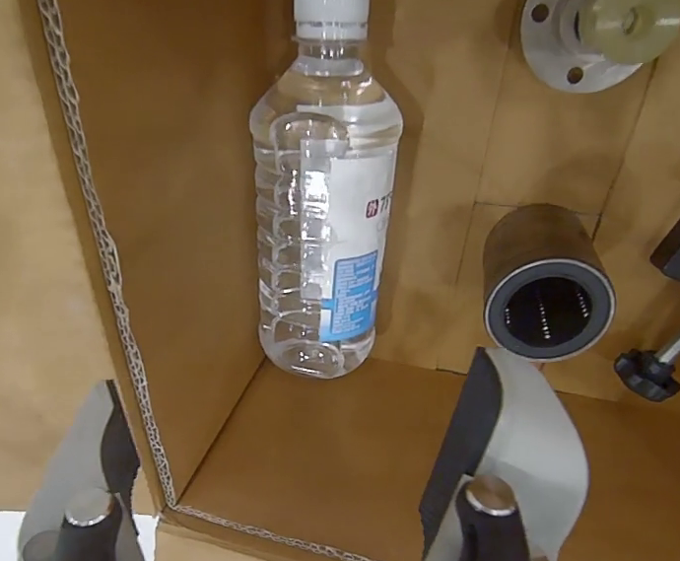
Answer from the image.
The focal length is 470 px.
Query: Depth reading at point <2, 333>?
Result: 157 mm
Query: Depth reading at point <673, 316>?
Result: 274 mm
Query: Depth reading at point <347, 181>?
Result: 225 mm
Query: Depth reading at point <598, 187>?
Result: 258 mm
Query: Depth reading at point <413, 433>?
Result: 257 mm
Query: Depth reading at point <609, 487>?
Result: 241 mm
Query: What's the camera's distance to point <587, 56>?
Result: 227 mm
